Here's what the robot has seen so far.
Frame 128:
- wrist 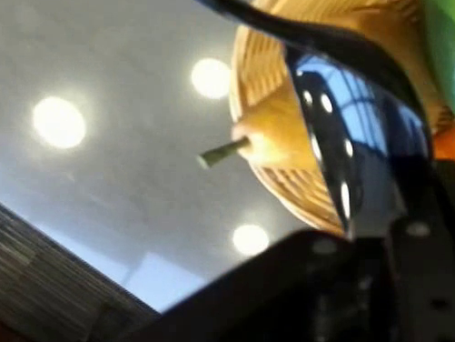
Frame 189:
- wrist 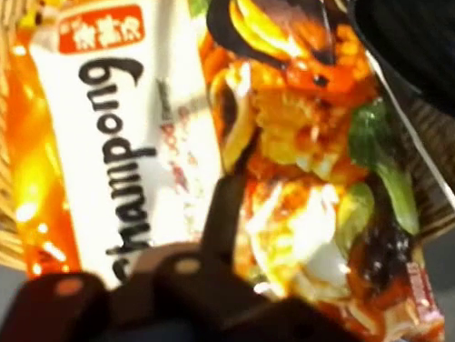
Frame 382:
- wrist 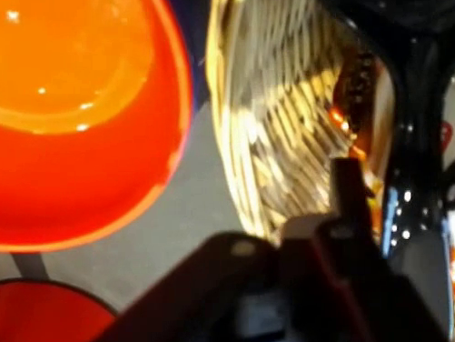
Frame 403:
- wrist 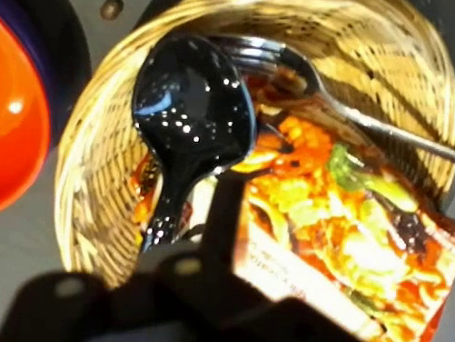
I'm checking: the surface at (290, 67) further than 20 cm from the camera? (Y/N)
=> Y.
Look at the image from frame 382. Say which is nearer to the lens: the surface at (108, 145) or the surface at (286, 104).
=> surface at (286, 104)
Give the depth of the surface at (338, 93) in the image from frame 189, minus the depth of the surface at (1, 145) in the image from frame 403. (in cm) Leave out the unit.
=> -16.7
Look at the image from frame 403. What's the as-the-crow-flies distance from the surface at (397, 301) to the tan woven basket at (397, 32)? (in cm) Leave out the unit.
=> 12.1
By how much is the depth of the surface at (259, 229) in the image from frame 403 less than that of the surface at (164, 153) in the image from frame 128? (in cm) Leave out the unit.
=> 10.0
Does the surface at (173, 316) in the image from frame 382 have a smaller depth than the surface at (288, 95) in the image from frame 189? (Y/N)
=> Y.
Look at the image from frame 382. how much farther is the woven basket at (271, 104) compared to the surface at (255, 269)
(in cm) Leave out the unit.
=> 8.6
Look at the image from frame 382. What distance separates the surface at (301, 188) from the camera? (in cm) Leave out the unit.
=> 20.4
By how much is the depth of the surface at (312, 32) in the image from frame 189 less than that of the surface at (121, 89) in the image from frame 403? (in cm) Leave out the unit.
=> 9.4
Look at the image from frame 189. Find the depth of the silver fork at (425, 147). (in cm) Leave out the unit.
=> 21.8
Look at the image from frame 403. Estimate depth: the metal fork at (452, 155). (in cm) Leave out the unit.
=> 28.1
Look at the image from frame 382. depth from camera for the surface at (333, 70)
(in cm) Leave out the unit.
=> 20.2
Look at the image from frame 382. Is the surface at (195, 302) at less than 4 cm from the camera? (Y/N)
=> N.
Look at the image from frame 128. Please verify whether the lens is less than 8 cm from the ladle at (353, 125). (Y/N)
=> N.
